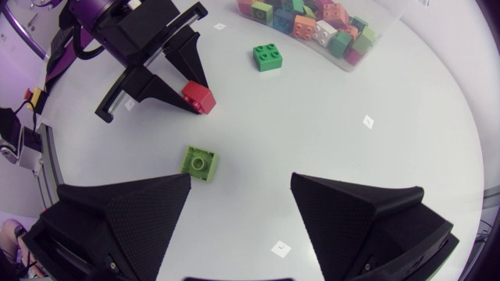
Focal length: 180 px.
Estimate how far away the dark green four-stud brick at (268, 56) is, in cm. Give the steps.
Real size ≈ 3.4 cm
Edge pixels: (254, 60), (280, 54)
Size in the image = √((280 - 254)² + (60 - 54)²) = 27 px
Depth = focal length · real size / size in the image = 180 · 3.4 / 27 = 22.7 cm
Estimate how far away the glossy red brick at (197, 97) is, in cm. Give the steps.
Real size ≈ 2.5 cm
Edge pixels: (191, 105), (206, 88)
Size in the image = √((206 - 191)² + (105 - 88)²) = 23 px
Depth = focal length · real size / size in the image = 180 · 2.5 / 23 = 19.6 cm
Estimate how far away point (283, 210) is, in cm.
17.4
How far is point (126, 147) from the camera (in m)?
0.209
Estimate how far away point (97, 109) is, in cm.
12.6
